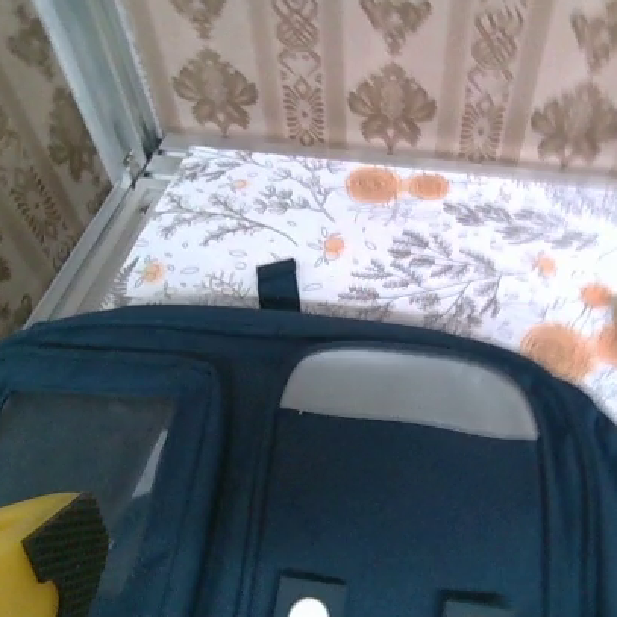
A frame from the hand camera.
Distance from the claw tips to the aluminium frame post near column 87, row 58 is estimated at 44.9 cm.
